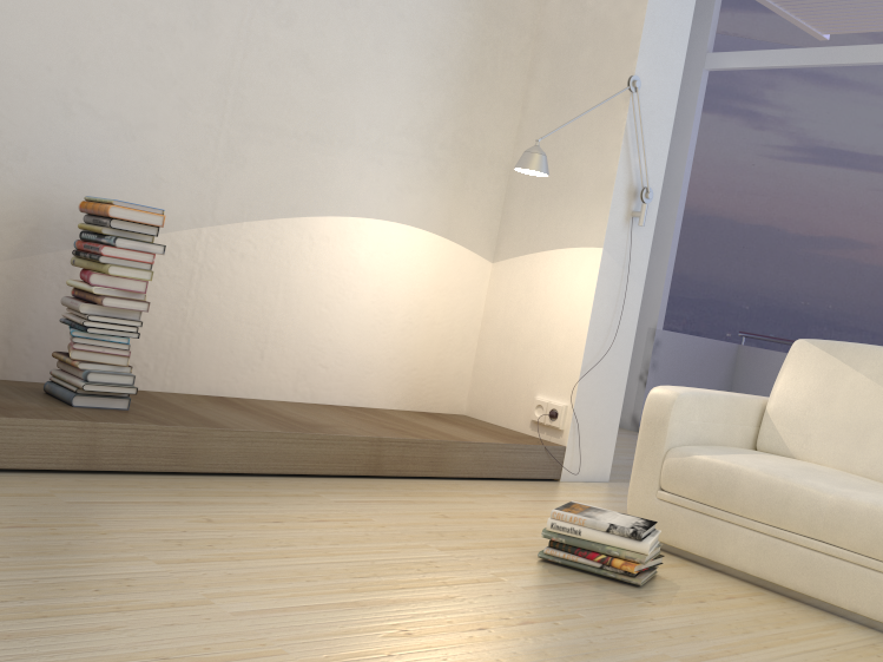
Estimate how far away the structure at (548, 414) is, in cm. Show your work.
Edges: (533, 407), (567, 417)
Real size: about 16.6 cm
Apparent size = sqrt((567 - 533)^2 + (417 - 407)^2) = 35 px
Focal length: about 1050 px
Distance = focal length * real size / apparent size = 1050 * 16.6 / 35 = 498.0 cm
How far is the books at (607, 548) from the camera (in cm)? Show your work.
Edges: (542, 536), (660, 551)
Real size: about 37.0 cm
Apparent size = sqrt((660 - 542)^2 + (551 - 536)^2) = 119 px
Distance = focal length * real size / apparent size = 1050 * 37.0 / 119 = 326.5 cm
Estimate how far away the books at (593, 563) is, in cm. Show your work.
Edges: (544, 553), (636, 566)
Real size: about 29.1 cm
Apparent size = sqrt((636 - 544)^2 + (566 - 553)^2) = 93 px
Distance = focal length * real size / apparent size = 1050 * 29.1 / 93 = 328.5 cm
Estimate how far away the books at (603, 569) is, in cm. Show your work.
Edges: (538, 556), (654, 575)
Real size: about 36.9 cm
Apparent size = sqrt((654 - 538)^2 + (575 - 556)^2) = 118 px
Distance = focal length * real size / apparent size = 1050 * 36.9 / 118 = 328.3 cm
